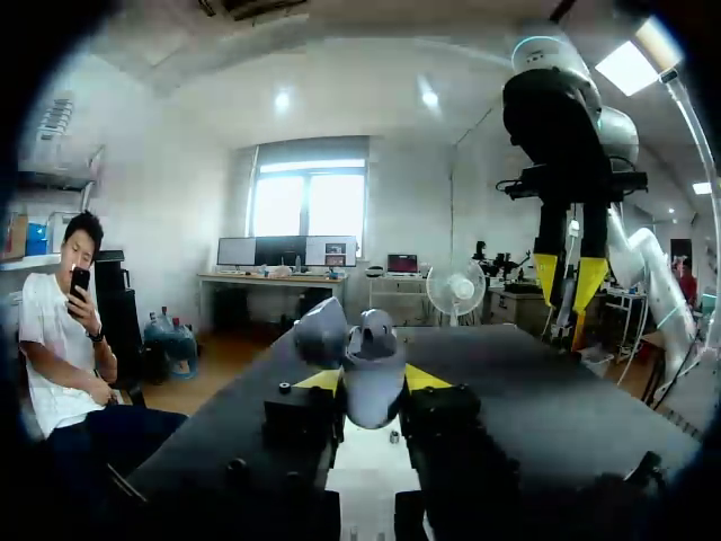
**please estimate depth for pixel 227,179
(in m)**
Its depth is about 2.595 metres.

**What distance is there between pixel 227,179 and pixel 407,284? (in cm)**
Around 272.3 centimetres, point to point.

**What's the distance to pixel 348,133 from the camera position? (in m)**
Its depth is about 2.631 metres.

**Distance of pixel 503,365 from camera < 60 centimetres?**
yes

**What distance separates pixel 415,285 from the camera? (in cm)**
Pixel 415,285 sits about 251.9 centimetres away.

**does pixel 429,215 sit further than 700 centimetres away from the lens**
no

